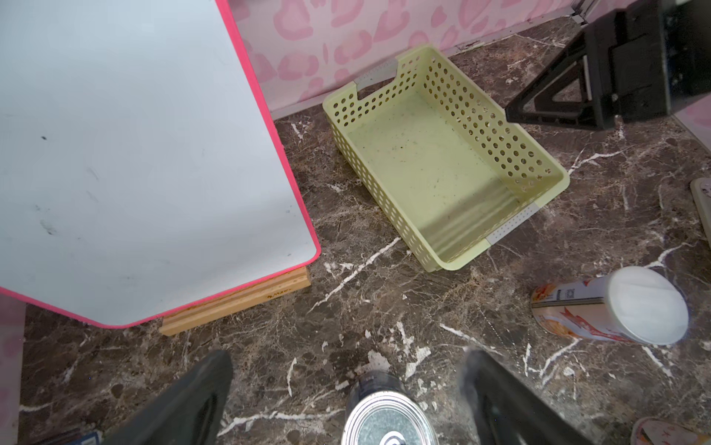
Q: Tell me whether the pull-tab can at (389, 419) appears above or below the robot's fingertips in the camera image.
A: below
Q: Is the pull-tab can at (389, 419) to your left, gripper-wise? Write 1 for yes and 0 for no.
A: 0
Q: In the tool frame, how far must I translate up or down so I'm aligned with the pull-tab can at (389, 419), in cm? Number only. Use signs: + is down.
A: 16
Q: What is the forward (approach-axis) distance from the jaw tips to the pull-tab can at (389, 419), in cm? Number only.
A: 6
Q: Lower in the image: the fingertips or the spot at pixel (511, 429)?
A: the spot at pixel (511, 429)
